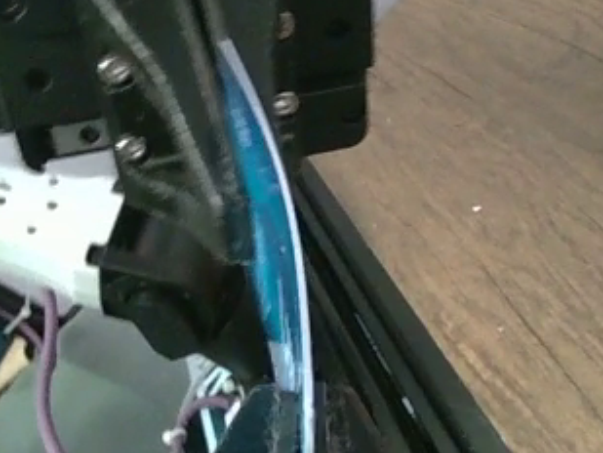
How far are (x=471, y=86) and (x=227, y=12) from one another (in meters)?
0.407

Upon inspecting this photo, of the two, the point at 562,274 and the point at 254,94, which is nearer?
the point at 254,94

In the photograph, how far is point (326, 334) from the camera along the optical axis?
19.47 inches

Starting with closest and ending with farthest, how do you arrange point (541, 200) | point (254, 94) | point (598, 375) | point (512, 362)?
point (254, 94) < point (598, 375) < point (512, 362) < point (541, 200)

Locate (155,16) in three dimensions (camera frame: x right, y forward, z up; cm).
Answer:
(-3.0, 15.1, 4.2)

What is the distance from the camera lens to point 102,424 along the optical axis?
652 mm

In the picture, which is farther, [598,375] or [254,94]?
[598,375]

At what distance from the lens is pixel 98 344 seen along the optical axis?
739mm

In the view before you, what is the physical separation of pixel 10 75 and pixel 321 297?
0.357 m

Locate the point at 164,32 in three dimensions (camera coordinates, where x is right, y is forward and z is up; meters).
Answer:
(-0.027, 0.149, 0.039)

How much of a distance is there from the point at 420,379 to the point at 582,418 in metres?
0.101

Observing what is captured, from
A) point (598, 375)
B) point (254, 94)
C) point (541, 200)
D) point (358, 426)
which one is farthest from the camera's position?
point (541, 200)

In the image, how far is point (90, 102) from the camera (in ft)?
0.655

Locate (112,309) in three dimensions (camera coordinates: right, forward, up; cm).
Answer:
(-10.9, 44.1, -4.7)

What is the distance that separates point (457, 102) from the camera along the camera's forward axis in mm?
534

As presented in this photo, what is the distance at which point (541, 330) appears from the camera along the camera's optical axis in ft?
1.270

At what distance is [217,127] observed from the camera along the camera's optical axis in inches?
5.46

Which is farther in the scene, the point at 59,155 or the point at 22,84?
the point at 59,155

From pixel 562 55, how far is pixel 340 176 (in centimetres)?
18.9

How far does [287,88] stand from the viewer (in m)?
0.195

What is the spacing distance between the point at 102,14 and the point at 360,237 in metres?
0.391

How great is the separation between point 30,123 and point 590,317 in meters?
0.281

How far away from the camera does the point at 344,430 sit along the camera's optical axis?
8.1 centimetres
